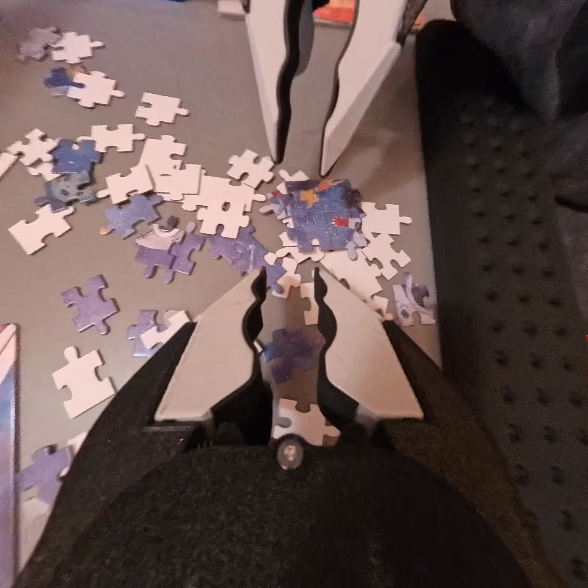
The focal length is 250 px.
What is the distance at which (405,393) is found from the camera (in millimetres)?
68

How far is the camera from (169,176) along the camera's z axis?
0.197 meters

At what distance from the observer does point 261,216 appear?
7.66 inches

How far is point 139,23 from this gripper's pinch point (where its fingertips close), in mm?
302

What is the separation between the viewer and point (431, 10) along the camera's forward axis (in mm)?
271

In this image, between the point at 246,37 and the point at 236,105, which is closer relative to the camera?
the point at 236,105

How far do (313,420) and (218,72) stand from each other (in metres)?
0.308

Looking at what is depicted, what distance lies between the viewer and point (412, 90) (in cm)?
23.9

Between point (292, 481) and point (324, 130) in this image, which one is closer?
point (292, 481)

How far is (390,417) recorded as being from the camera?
6.3 cm

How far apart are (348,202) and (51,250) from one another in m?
0.224

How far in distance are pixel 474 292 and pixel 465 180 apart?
9.1 centimetres

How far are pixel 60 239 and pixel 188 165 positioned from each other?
109 mm

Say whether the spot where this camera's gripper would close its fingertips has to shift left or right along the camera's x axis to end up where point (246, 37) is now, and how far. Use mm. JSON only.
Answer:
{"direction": "left", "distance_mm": 47}

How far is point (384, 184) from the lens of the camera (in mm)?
209

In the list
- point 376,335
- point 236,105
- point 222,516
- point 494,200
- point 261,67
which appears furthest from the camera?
point 236,105

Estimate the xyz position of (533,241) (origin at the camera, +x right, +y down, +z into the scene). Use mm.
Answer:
(176, -39, 181)

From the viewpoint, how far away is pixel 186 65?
0.229m

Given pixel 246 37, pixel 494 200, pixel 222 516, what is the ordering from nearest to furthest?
1. pixel 222 516
2. pixel 494 200
3. pixel 246 37

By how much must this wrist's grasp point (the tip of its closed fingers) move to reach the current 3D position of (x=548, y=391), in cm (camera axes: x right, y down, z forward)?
(15.9, 7.5, 0.1)

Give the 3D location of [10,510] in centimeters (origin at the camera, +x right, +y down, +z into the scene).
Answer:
(-15.8, 12.0, 13.7)

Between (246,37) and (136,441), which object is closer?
(136,441)

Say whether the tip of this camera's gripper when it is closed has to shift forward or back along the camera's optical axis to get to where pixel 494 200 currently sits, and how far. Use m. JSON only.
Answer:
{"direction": "forward", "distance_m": 0.036}

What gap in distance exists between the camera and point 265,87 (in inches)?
5.15

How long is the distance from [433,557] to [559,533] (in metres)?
0.179

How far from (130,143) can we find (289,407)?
242 mm

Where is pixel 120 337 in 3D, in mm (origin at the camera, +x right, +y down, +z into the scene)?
(-116, 29, 165)
